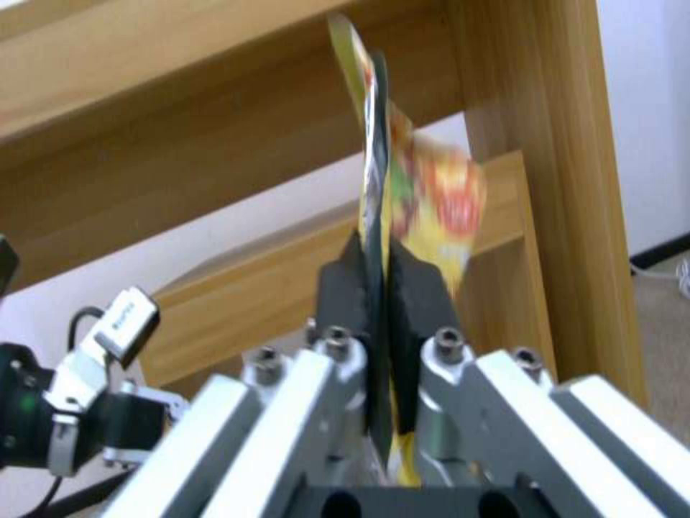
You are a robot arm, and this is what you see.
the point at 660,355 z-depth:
87 cm
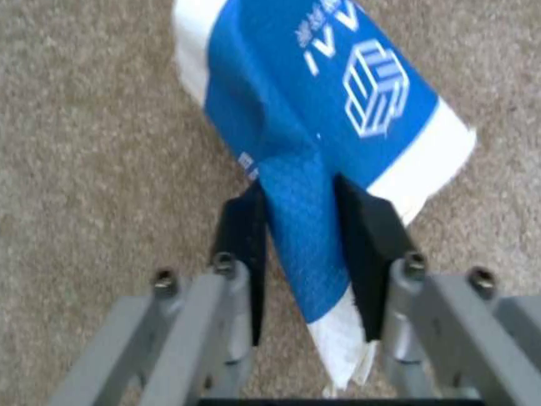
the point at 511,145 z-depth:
18 cm
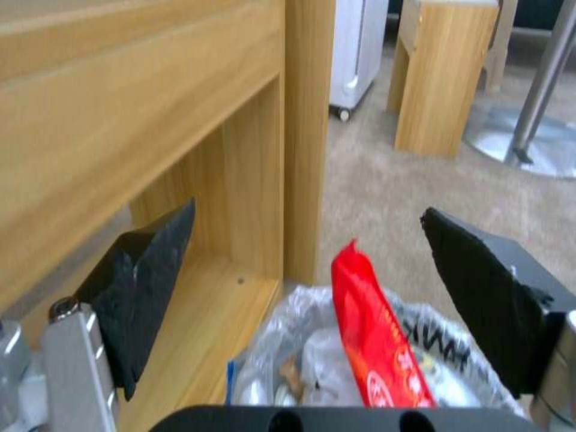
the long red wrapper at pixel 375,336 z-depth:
29 cm
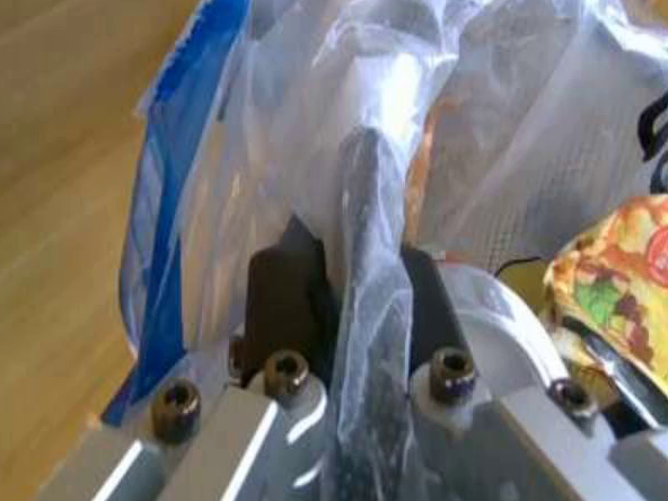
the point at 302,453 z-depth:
10 cm
